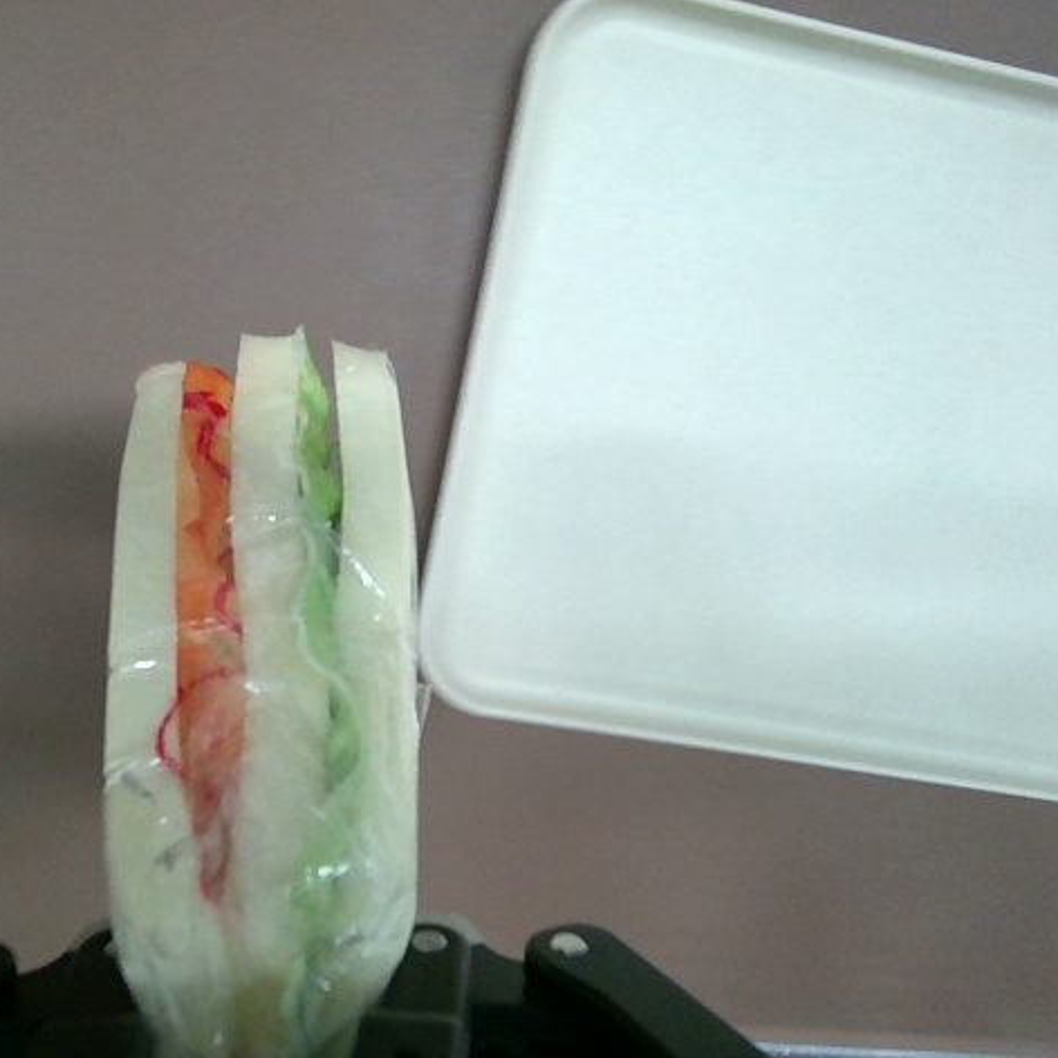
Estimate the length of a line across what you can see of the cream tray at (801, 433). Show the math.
Physical size ~ 27.4 cm
Edge pixels: (759, 755), (868, 35)
Apparent size = sqrt((868 - 759)**2 + (755 - 35)**2) = 728 px
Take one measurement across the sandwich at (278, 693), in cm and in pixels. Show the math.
Physical size ~ 4.4 cm
Edge pixels: (108, 693), (420, 693)
Apparent size = 420 - 108 = 312 px
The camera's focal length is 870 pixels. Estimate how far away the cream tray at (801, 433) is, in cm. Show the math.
Distance from the camera = focal length * physical size / apparent size = 870 * 27.4 / 728 = 32.7 cm
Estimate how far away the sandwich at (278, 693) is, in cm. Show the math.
Distance from the camera = focal length * physical size / apparent size = 870 * 4.4 / 312 = 12.3 cm
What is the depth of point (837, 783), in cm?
36.9
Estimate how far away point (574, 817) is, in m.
0.367
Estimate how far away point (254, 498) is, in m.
0.123
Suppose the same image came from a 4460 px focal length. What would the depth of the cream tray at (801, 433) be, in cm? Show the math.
Distance from the camera = focal length * physical size / apparent size = 4460 * 27.4 / 728 = 167.9 cm
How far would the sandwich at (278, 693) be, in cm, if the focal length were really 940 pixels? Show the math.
Distance from the camera = focal length * physical size / apparent size = 940 * 4.4 / 312 = 13.3 cm
